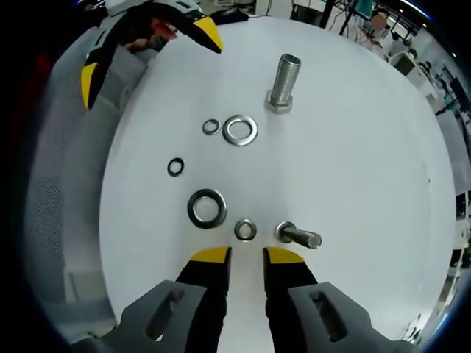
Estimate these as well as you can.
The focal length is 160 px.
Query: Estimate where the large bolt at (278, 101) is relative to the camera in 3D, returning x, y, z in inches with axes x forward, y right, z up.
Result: (5.7, 1.5, 3.2)
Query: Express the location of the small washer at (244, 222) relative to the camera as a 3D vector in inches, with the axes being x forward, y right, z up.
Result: (5.2, 0.1, -1.5)
